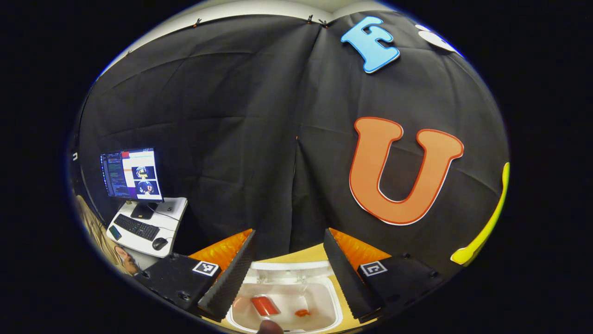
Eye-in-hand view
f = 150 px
Prompt: Quick one: the point at x=260, y=85 nearer the lens than the point at x=387, y=236? (Y/N)
Response: N

Prompt: Say which is more distant from the camera: the point at x=353, y=117 or the point at x=293, y=109.
Response: The point at x=293, y=109

Prompt: Say the depth of the point at x=387, y=246. I need it in cm. Roughly is fine.
Response: Around 32 centimetres

Prompt: how far away is the point at x=313, y=75 from the camera in this shot
I need it in cm. Roughly is fine.
Response: Around 49 centimetres

Prompt: From where this photo was taken, how far away is the point at x=179, y=184? I need it in cm. Roughly is fine.
Response: Around 60 centimetres

Prompt: In three-dimensional space, how far apart are the point at x=179, y=184 and the point at x=260, y=85? I need it in cm. Roughly is fine.
Response: Around 67 centimetres

